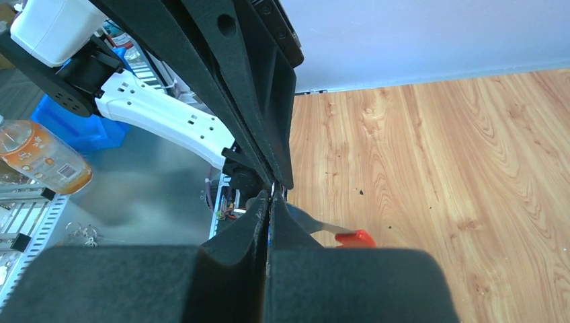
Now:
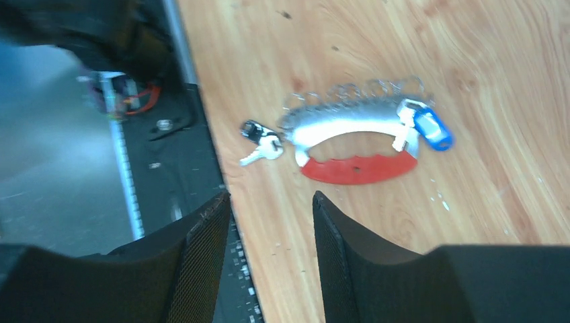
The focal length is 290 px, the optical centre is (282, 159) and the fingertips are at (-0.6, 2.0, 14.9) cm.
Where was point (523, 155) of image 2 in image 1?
out of view
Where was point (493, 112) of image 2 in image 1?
[501, 320]
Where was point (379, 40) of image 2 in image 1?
[422, 233]
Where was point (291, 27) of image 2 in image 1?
[362, 201]
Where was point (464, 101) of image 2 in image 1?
[479, 301]
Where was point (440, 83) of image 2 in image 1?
[462, 281]
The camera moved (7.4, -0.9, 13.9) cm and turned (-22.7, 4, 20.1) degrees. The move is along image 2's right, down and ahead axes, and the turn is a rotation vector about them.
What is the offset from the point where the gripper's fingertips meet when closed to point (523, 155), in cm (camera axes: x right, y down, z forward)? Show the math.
Same point in image 1: out of view, so can't triangulate
Depth ≈ 26.8 cm
Right of the camera ≈ 22.6 cm
Down from the camera ≈ -0.4 cm
From the fingertips = (right, down, depth) - fingertips = (22.6, -0.4, 26.8) - (-0.6, 2.0, 14.9) = (23.2, -2.4, 11.9) cm
Between the fingers? no
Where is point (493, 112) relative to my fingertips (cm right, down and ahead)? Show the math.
Same point in image 1: (501, 320)
Lens distortion: small
Corrected for the turn = (501, 320) rotated by (22.7, -4, -20.1) degrees = (474, 121)
Disparity in x = 474 - 493 = -19 px
Pixels from centre = 474 - 282 = 192 px
Depth = (focal length * move right - pixels from centre * move ahead) / disparity = (290 * 7.4 - 192 * 13.9) / (-19) = (2146 - 2668.8) / (-19) = -522.8 / (-19) = 27.5 cm
Right of the camera ≈ 20.3 cm
Down from the camera ≈ -4.5 cm
From the fingertips = (right, down, depth) - fingertips = (20.3, -4.5, 27.5) - (-0.6, 2.0, 14.9) = (20.9, -6.5, 12.6) cm
Between the fingers? no
